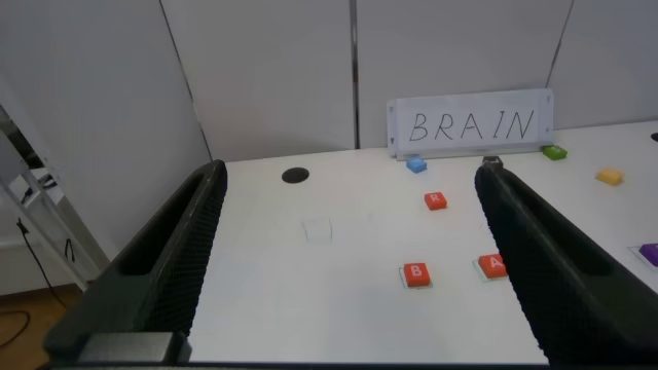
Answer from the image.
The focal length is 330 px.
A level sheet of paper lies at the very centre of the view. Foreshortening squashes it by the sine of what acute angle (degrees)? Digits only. 37
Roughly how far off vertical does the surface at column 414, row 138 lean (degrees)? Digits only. 31
